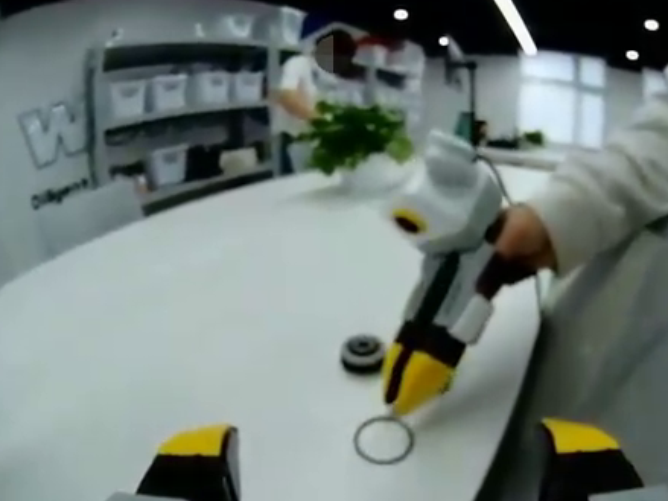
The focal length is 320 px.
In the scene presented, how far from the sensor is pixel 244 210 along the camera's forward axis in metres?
0.924

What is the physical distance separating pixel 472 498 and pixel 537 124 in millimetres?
5381

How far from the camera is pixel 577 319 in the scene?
267 mm

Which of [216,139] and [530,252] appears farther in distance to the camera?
[216,139]

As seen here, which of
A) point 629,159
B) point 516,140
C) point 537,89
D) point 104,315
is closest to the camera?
point 629,159

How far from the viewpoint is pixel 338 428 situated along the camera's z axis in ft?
0.737

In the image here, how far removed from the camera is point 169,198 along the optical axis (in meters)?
2.472

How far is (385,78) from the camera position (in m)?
3.766

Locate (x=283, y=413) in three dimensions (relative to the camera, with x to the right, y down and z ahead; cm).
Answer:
(-4.5, 13.4, 24.4)

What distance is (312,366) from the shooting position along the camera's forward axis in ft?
0.975

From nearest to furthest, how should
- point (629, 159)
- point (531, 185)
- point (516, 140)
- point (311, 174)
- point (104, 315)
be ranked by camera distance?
point (629, 159)
point (104, 315)
point (531, 185)
point (311, 174)
point (516, 140)

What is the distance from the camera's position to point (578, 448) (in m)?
0.062

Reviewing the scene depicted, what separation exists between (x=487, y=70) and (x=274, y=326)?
18.518ft

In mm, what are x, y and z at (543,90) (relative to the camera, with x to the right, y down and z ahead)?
(3142, -2620, 3836)

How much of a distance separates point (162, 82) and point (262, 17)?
1.234 meters

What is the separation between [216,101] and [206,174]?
560mm

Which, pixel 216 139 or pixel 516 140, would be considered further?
pixel 516 140

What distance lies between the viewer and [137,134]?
2175mm

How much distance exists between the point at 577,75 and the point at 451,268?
5492 millimetres

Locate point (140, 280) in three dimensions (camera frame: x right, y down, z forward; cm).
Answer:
(-36.3, 4.8, 52.5)

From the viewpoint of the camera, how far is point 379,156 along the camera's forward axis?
37.72 inches

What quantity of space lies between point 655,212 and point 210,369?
1.547 feet
